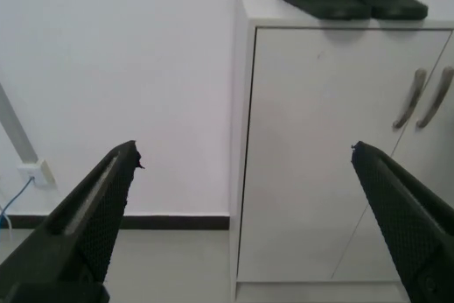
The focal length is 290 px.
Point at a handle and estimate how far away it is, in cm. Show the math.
Pixel: (420, 78)
Edges: (398, 128), (424, 69)
Span in pixels = √((424 − 398)² + (128 − 69)²) = 64 px
Real span ≈ 8.2 cm
Distance from the camera = focal length × real span ÷ span in pixels = 290 × 8.2 ÷ 64 = 37.2 cm
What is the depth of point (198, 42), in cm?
58.1
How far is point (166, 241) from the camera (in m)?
0.895
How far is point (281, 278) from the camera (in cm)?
69.0
